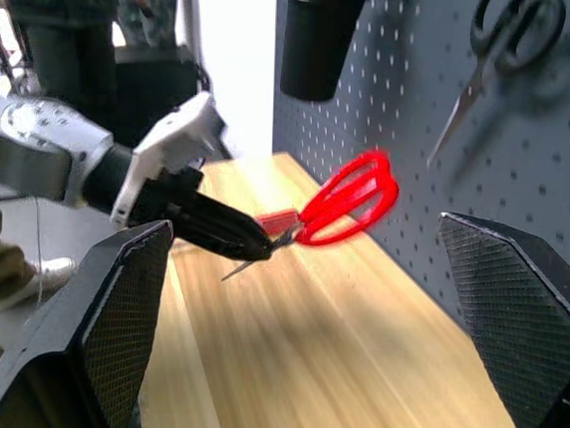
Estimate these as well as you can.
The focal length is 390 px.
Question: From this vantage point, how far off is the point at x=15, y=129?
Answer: roughly 248 millimetres

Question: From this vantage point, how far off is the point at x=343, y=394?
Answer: roughly 316 millimetres

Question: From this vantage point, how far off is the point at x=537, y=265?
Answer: roughly 71 millimetres

